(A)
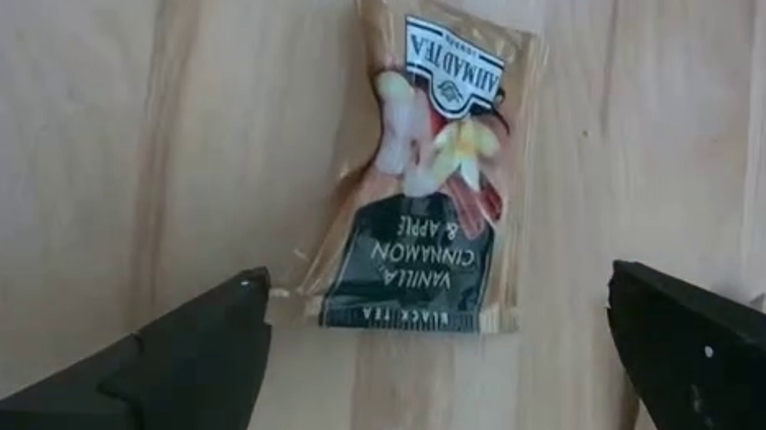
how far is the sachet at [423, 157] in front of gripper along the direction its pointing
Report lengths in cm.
around 1.1 cm

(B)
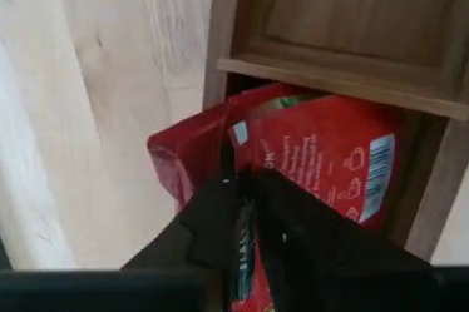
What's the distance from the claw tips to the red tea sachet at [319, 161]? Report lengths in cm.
around 2.4 cm

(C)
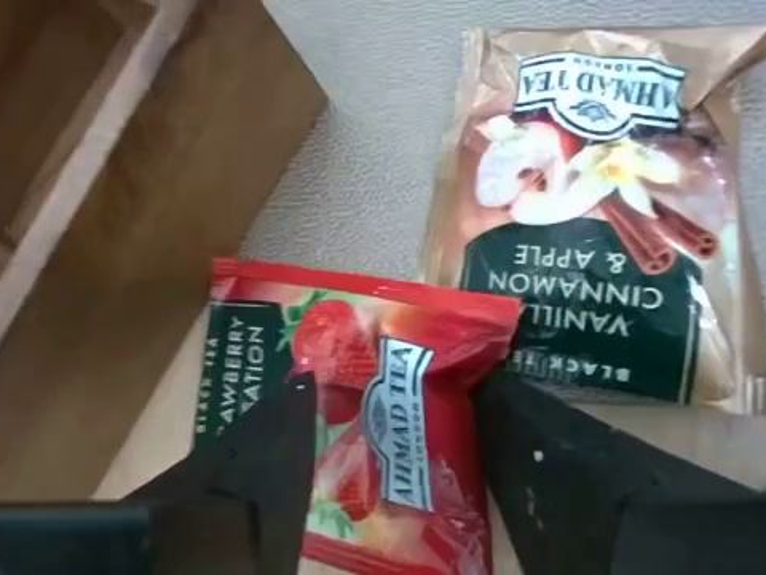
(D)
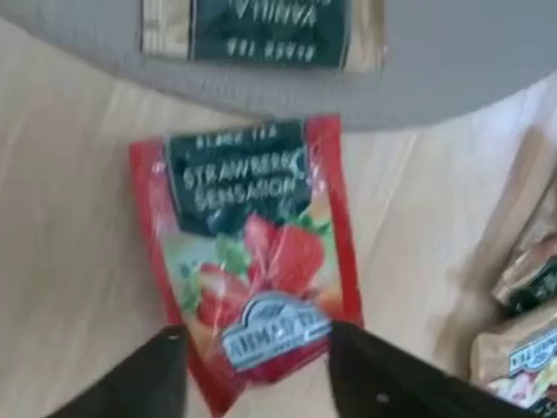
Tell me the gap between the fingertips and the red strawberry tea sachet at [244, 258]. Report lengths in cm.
around 2.0 cm

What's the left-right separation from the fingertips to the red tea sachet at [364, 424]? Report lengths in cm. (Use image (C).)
left by 0.6 cm

